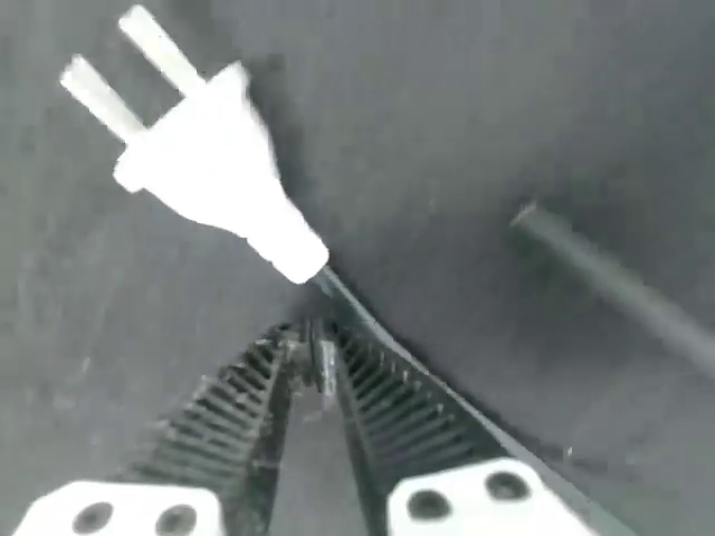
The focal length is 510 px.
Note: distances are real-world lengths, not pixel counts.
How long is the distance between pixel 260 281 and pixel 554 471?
0.316 ft

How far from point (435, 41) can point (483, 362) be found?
72mm

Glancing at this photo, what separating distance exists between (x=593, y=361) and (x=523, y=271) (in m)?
0.031

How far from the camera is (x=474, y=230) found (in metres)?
0.102

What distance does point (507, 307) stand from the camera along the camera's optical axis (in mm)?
112

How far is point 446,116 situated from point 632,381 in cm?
8.0

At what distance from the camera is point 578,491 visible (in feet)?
0.470

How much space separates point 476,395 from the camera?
0.126m

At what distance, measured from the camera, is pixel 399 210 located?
101 mm

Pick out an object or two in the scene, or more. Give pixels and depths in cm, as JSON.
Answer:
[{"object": "white two-prong plug", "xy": [207, 169], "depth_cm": 9.0}]

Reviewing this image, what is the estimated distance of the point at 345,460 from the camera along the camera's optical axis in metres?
0.140

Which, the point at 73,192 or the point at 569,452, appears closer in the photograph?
the point at 73,192

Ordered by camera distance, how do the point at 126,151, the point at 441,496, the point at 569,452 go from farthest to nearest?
1. the point at 569,452
2. the point at 126,151
3. the point at 441,496

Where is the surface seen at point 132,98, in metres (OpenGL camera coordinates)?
(-0.039, 0.029, -0.092)

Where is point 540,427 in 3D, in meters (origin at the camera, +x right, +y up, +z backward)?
(0.048, -0.043, -0.131)

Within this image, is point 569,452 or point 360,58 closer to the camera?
point 360,58

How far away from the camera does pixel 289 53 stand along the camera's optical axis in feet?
0.284

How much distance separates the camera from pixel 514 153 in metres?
0.094
